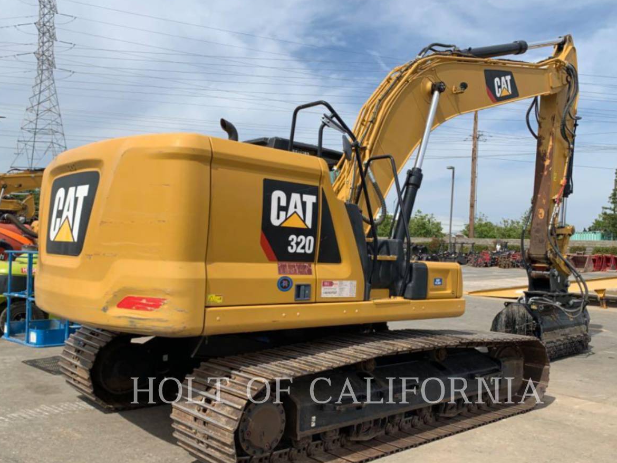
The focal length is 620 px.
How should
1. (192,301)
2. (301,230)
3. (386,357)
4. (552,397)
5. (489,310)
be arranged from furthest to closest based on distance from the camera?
1. (489,310)
2. (552,397)
3. (386,357)
4. (301,230)
5. (192,301)

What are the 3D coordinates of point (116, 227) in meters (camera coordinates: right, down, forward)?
(-1.23, -0.02, 3.98)

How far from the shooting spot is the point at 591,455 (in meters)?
4.72

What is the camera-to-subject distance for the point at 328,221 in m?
4.53

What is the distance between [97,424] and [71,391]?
1.20 metres

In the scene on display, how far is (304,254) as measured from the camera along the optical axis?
4.38 metres

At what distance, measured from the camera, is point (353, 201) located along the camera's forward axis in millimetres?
5245

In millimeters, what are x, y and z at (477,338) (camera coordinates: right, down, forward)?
(1548, 978, 5605)

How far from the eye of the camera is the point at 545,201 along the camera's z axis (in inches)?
366

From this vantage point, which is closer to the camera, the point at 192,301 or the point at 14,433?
the point at 192,301

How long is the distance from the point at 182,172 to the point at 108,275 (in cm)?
84

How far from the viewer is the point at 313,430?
4368 mm

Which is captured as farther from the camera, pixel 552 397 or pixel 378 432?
pixel 552 397

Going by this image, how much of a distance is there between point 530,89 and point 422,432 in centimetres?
524

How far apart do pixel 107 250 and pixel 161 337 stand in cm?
209

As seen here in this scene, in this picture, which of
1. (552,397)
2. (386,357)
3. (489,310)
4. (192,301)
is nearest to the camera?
(192,301)

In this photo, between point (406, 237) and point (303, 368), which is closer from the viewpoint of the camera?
point (303, 368)

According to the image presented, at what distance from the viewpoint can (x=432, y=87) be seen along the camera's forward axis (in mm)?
6355

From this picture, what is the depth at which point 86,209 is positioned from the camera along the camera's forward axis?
4.28 metres

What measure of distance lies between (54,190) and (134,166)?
1.21m

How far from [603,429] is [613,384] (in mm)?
2032

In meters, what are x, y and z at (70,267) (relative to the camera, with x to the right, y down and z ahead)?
(-1.64, 0.25, 4.31)

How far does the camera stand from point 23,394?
242 inches
